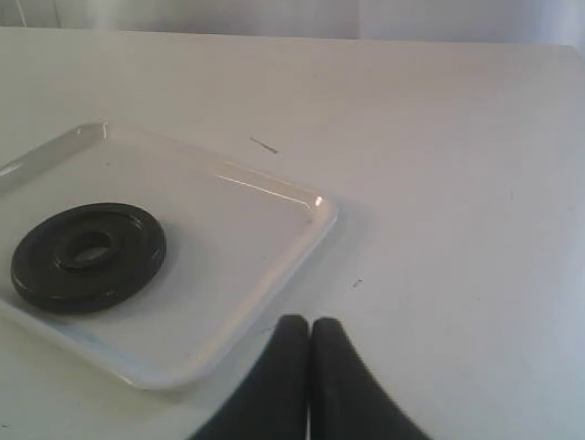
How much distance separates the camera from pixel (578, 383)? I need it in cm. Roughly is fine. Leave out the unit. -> 30
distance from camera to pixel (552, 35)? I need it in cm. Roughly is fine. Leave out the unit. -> 65
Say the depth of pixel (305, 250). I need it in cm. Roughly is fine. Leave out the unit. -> 38
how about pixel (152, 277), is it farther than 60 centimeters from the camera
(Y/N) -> N
